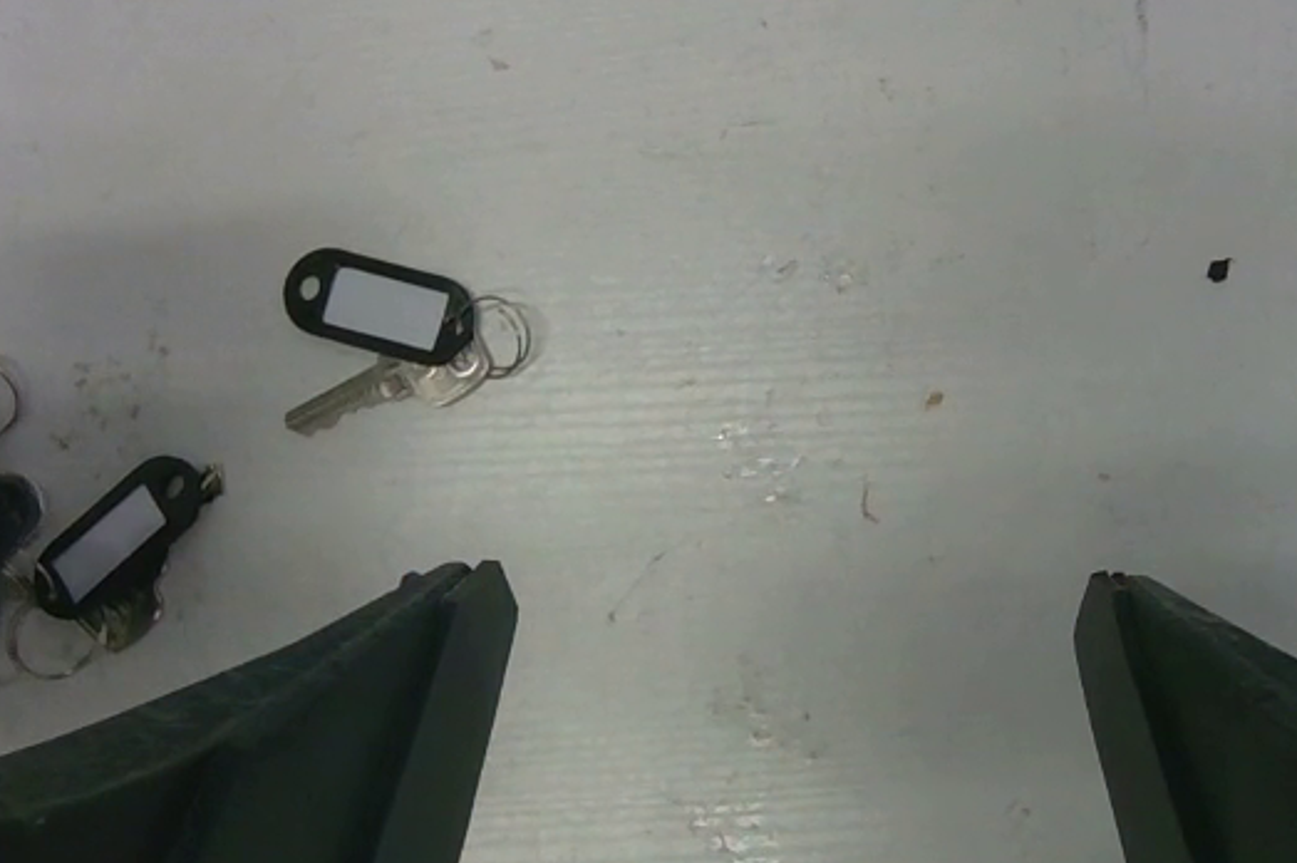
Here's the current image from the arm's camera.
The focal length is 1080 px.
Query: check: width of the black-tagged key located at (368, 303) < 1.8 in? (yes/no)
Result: Yes.
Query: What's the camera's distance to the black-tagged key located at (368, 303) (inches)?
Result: Around 10.1 in.
